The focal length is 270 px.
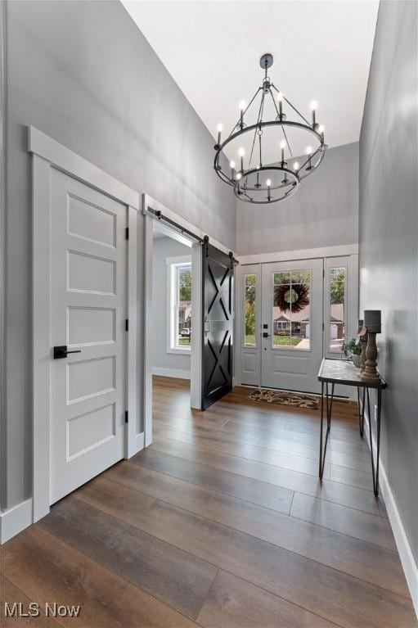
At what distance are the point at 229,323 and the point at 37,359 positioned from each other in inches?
128

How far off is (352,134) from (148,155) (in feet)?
10.9

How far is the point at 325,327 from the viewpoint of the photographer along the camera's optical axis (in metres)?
4.39

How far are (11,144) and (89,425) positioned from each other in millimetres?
1938

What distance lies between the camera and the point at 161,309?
19.9ft

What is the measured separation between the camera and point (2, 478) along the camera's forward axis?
1531mm

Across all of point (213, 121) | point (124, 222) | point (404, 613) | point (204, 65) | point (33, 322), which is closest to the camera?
point (404, 613)

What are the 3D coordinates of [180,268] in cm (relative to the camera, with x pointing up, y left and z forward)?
(103, 64, 603)

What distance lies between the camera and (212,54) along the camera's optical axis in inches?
110

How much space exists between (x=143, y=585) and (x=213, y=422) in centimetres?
201

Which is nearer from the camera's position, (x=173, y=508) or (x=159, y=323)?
(x=173, y=508)

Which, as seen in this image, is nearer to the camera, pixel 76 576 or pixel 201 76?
pixel 76 576

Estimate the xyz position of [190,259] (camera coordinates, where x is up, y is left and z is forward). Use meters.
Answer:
(1.15, 0.40, 5.71)

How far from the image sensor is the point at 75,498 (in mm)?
1912

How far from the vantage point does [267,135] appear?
4020 millimetres

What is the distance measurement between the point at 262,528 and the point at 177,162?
11.5 ft

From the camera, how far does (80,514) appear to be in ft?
5.76

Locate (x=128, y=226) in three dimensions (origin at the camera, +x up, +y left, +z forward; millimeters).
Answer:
(792, 732, 2429)

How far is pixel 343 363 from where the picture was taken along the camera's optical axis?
2.71m

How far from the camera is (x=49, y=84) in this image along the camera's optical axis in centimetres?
176

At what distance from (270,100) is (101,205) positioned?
2700 mm

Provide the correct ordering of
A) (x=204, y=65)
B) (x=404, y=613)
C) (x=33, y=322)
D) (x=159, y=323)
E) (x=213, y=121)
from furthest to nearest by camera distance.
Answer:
(x=159, y=323) > (x=213, y=121) > (x=204, y=65) > (x=33, y=322) > (x=404, y=613)

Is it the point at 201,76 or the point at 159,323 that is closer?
the point at 201,76
